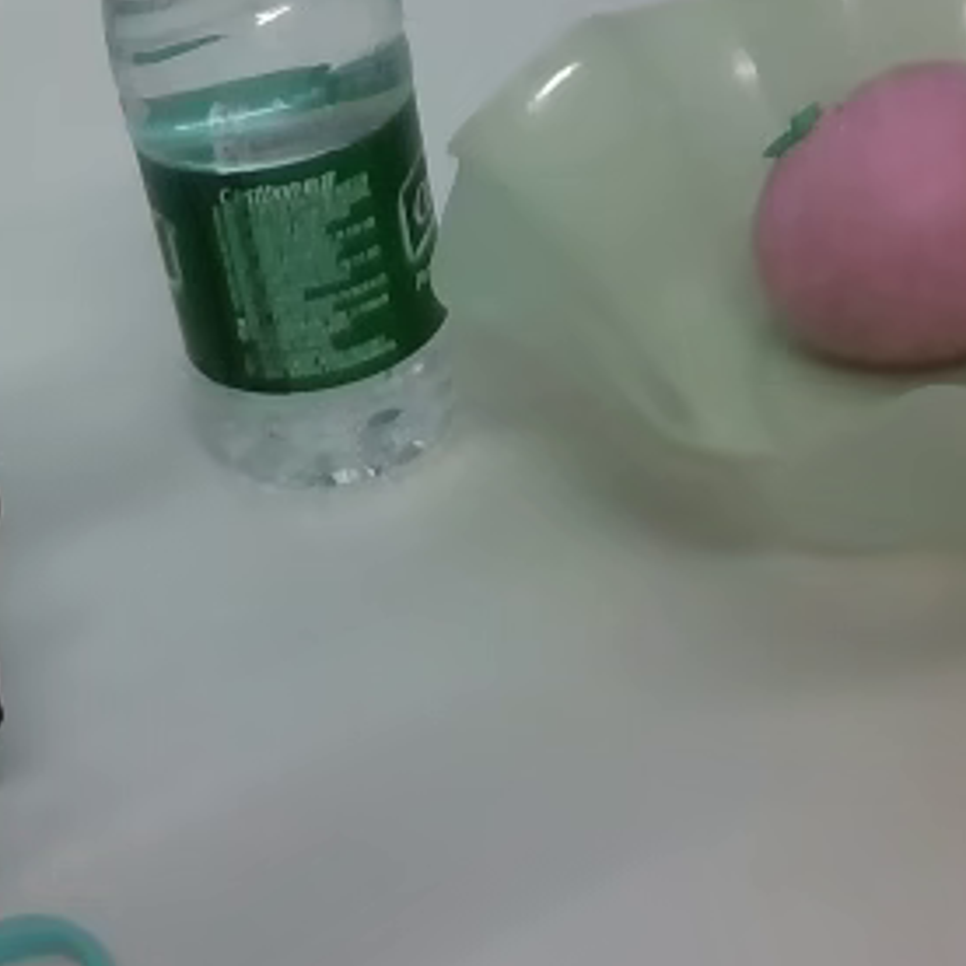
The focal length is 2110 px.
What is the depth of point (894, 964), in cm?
32.7
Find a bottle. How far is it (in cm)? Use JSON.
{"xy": [271, 82], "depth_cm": 40.8}
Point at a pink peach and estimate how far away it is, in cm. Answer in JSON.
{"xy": [918, 211], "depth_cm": 42.2}
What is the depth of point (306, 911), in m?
0.358
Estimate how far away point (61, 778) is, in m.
0.397
